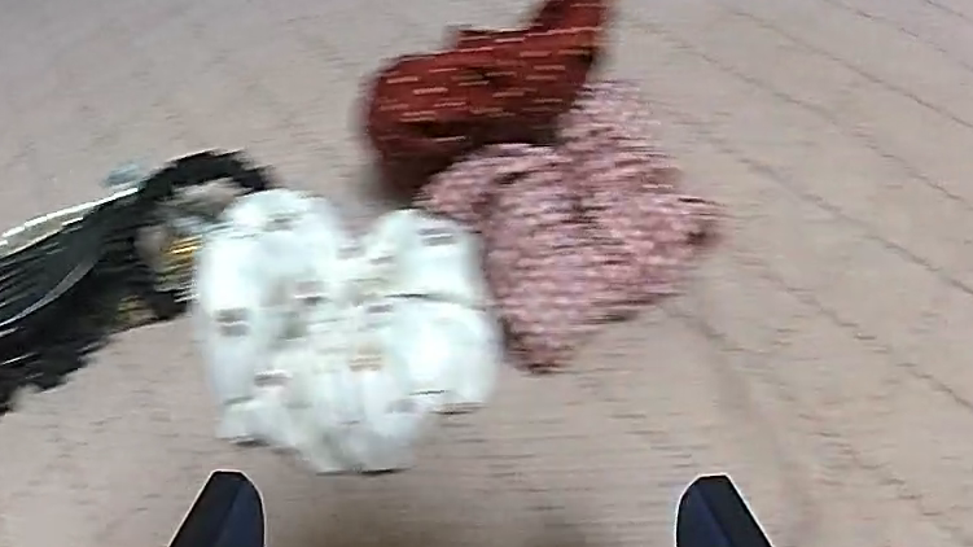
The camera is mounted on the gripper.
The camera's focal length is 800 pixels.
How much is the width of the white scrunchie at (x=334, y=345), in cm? roughly 8.3 centimetres
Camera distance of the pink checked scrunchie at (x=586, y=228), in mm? roughly 215 millimetres
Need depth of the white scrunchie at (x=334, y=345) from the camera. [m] roughly 0.201 metres
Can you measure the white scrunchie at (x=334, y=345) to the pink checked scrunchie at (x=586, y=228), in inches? roughly 2.9 inches
